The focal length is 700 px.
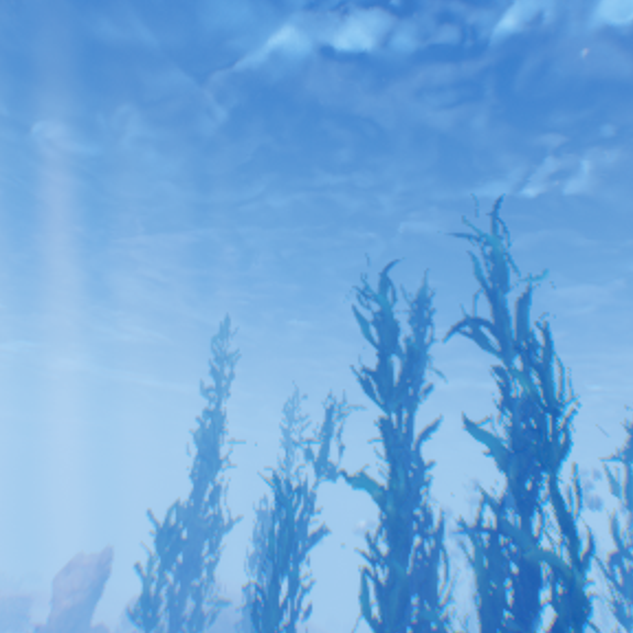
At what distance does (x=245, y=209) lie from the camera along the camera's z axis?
21.8 metres

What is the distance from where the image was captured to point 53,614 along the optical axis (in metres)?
19.7

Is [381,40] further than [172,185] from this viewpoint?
No

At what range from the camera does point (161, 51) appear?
1464 centimetres

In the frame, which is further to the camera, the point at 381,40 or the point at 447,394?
the point at 447,394

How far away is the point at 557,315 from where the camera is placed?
2735cm

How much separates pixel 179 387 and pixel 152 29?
3765 centimetres

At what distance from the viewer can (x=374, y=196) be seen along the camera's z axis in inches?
789

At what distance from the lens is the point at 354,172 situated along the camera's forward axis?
742 inches

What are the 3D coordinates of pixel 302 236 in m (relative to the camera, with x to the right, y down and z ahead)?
(-0.52, -2.78, 23.25)

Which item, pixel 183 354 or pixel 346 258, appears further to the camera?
pixel 183 354

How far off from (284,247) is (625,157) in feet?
37.4

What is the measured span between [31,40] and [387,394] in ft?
37.2

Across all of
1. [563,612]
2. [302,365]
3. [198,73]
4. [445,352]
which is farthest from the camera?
[302,365]

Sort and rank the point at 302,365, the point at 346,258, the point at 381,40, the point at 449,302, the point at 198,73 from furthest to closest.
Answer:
the point at 302,365 → the point at 449,302 → the point at 346,258 → the point at 198,73 → the point at 381,40

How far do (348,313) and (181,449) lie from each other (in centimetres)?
5545

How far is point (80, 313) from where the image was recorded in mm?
35351

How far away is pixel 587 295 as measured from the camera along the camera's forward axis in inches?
991

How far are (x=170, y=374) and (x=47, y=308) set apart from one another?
12108mm

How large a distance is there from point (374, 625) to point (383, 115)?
35.0 ft

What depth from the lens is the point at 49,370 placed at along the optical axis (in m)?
50.0

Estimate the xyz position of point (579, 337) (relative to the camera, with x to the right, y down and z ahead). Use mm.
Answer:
(10333, 524, 29376)

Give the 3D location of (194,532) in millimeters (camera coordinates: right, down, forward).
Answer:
(-2524, 4185, 15243)
